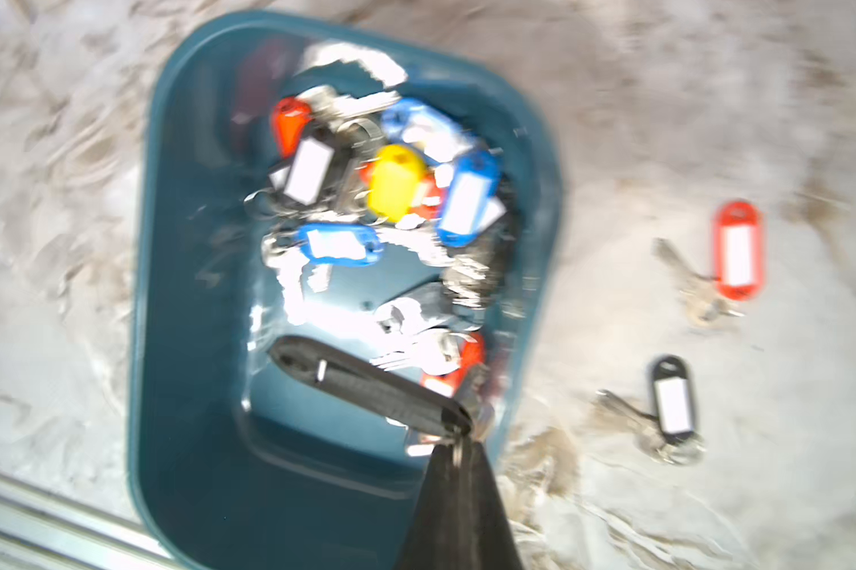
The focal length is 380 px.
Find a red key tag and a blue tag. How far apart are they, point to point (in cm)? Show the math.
Red key tag: pixel (739, 227), depth ≈ 19.9 cm
Blue tag: pixel (332, 243), depth ≈ 21.1 cm
Gap across the image ≈ 21.5 cm
Depth gap = 21.1 − 19.9 = 1.2 cm
Distance = √(gap across the image² + depth gap²) = √(21.5² + 1.2²) = 21.5 cm
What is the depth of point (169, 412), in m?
0.202
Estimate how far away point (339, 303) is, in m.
0.224
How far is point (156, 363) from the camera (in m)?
0.186
